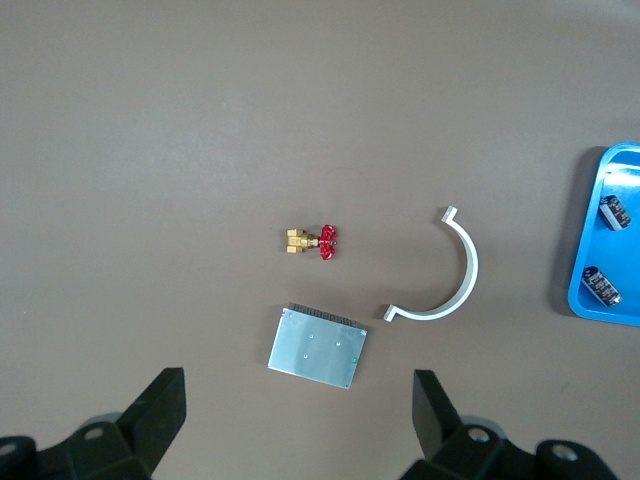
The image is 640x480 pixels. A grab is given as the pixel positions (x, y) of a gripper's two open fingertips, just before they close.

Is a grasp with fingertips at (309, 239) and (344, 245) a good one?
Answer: Yes

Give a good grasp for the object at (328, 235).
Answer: [[314, 240], [340, 241]]

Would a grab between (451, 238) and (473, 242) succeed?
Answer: No

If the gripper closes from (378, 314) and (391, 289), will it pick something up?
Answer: No

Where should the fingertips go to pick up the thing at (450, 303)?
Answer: [[454, 278], [475, 287]]

